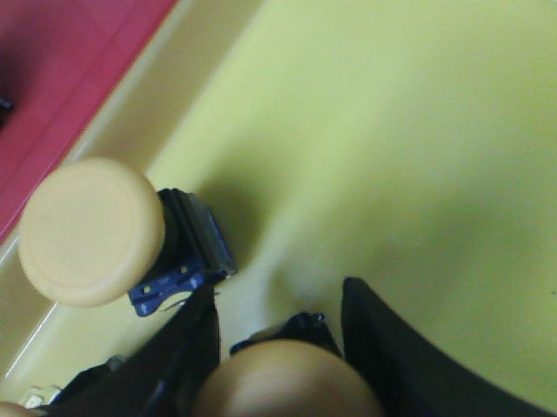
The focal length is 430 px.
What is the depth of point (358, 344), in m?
0.098
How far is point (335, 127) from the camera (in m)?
0.183
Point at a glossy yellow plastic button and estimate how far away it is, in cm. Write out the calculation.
Location: (91, 225)
Edges: (91, 159), (91, 305)
Size in the image = 305 - 159 = 146 px
Actual size: about 3.8 cm
Depth = focal length * actual size / size in the image = 430 * 3.8 / 146 = 11.2 cm
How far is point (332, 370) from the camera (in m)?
0.084
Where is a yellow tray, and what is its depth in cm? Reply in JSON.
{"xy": [368, 139], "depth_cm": 18.0}
